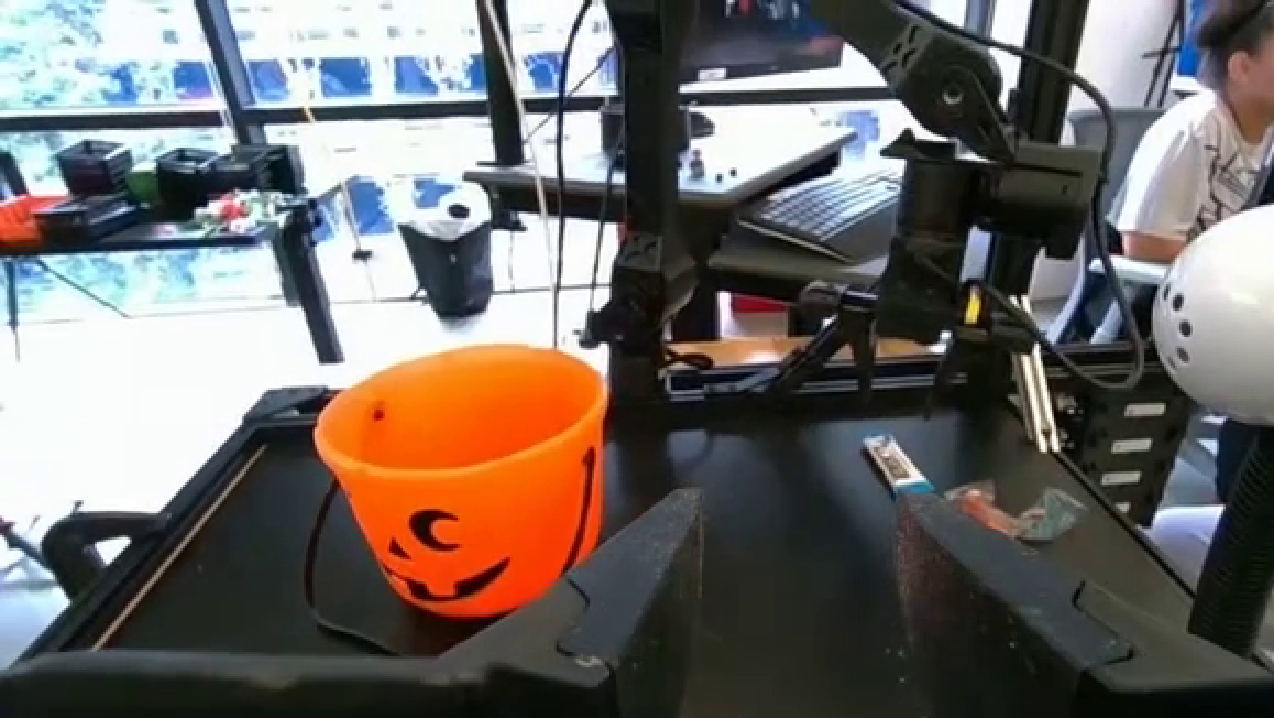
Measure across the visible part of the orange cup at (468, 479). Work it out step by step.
Real size ≈ 15.7 cm
Endpoints: (363, 532), (604, 412)
Apparent size = √((604 − 363)² + (532 − 412)²) = 269 px
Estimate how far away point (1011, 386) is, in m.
0.73
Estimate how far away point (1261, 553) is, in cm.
23.3
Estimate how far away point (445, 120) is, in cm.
324.8
